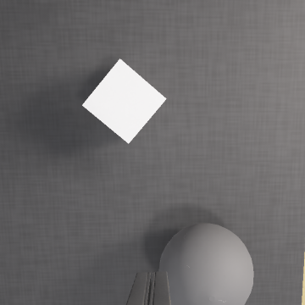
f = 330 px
Prompt: Which object lies further away from the lens, the ball near (208,267) or the spot at pixel (280,290)? Return JSON.
Response: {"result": "spot at pixel (280,290)"}

Prompt: In this image, is the cube near (124,101) over 12 cm away from the camera? Return JSON.
Response: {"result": true}

Prompt: The ball near (208,267) is how far from the spot at pixel (218,96)? Measure in centimetres. Return JSON.
Response: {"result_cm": 12.2}

Prompt: Range to the spot at pixel (60,93)? Measure in centimetres. Return JSON.
Response: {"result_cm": 25.4}

Prompt: What distance separates the spot at pixel (126,190) from the camera? Measure in centimetres. Return JSON.
Response: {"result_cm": 26.4}

